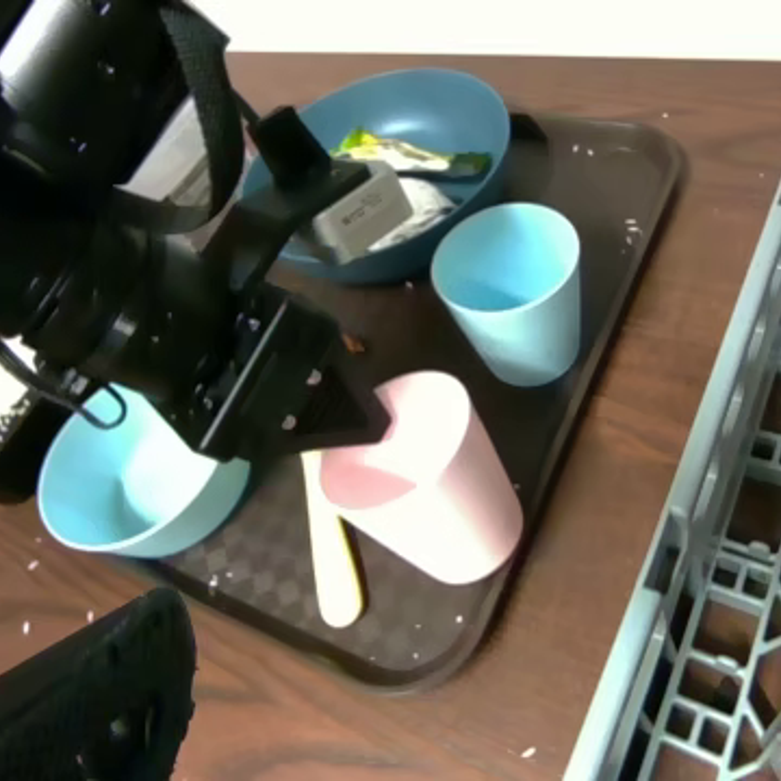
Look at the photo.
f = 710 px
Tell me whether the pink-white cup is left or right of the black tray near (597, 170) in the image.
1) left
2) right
1
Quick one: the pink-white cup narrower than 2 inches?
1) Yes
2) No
2
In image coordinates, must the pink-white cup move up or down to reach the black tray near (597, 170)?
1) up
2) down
1
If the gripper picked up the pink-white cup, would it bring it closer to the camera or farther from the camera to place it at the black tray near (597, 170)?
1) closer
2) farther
2
